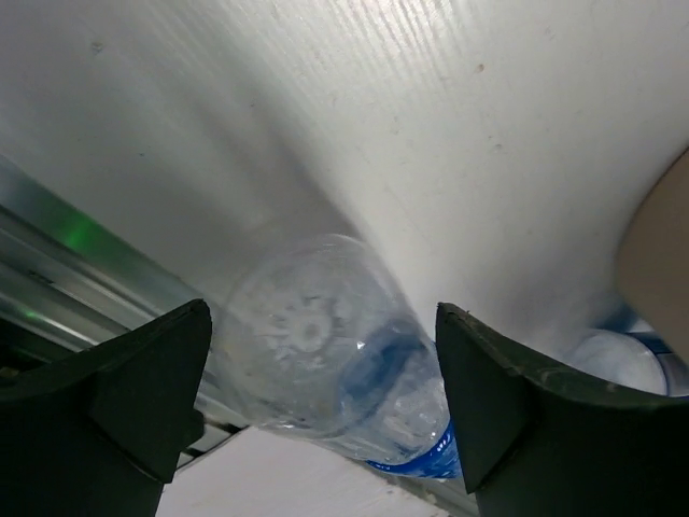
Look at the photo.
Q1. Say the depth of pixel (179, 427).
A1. 4.8 in

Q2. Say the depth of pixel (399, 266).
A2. 7.8 in

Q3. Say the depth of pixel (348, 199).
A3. 6.6 in

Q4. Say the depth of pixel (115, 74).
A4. 4.7 in

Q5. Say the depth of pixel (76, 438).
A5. 2.9 in

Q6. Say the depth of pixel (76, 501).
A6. 3.0 in

